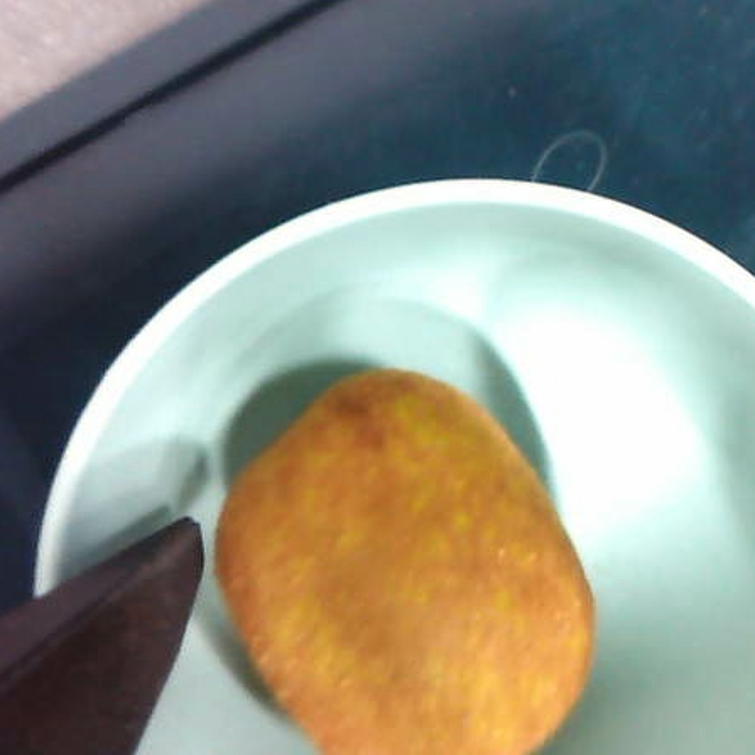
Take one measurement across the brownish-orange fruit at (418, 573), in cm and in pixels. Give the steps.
Real size: about 5.4 cm
Edges: (252, 657), (553, 507)
Size in pixels = sqrt((553 - 252)^2 + (657 - 507)^2) = 336 px
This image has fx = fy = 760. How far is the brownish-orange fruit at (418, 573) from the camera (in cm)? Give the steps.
Depth = focal length * real size / size in pixels = 760 * 5.4 / 336 = 12.2 cm
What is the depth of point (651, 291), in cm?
13.1
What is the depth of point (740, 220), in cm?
16.5
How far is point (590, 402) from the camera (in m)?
0.16
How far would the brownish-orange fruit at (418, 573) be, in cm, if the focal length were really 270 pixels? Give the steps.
Depth = focal length * real size / size in pixels = 270 * 5.4 / 336 = 4.3 cm
